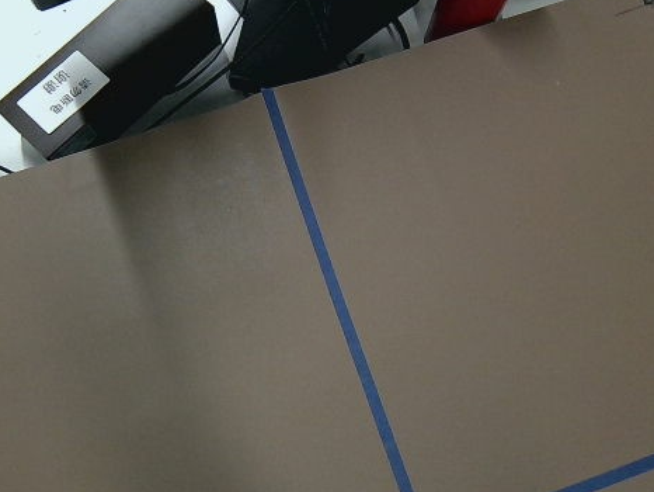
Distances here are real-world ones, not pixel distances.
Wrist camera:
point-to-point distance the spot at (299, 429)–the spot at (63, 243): 254 millimetres
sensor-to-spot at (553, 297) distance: 557 millimetres
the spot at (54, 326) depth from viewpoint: 531 millimetres
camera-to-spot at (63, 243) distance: 547 millimetres
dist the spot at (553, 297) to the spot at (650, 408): 113 millimetres
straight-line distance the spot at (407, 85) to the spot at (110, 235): 299 millimetres
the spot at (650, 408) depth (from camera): 541 millimetres
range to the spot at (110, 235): 550 millimetres
